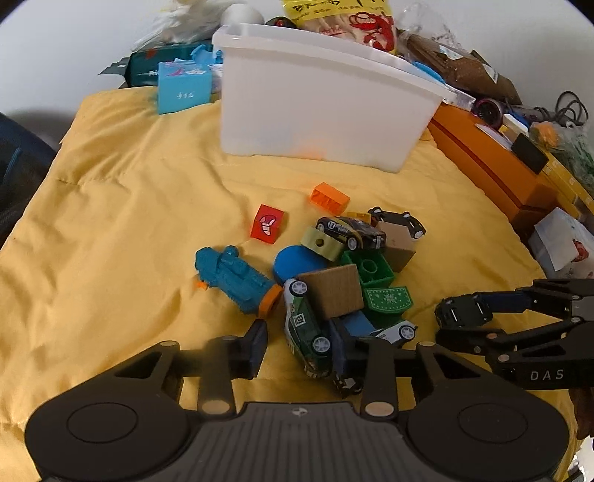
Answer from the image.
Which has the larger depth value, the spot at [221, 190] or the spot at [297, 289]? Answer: the spot at [221, 190]
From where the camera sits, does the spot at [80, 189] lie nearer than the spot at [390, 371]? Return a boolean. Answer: false
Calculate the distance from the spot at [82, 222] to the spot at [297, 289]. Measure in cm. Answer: around 18.3 centimeters
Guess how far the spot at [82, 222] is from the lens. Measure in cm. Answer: around 17.7 centimeters
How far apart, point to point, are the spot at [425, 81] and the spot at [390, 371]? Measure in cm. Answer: around 28.3 centimeters
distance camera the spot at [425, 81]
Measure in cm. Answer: around 21.7 centimeters
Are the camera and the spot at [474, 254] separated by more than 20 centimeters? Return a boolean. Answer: true
